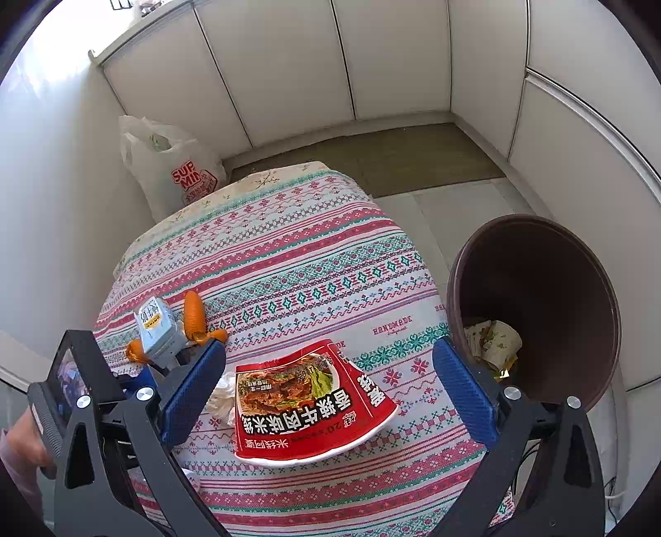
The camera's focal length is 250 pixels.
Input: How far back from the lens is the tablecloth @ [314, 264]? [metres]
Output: Looks like 0.310 metres.
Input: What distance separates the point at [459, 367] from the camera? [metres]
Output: Approximately 0.083 metres.
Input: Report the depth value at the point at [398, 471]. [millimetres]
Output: Looks like 172 millimetres.
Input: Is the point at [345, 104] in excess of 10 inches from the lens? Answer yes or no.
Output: Yes.
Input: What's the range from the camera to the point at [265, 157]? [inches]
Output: 36.3 inches, roughly.
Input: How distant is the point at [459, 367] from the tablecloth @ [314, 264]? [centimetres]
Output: About 24.1 centimetres, straight-line.
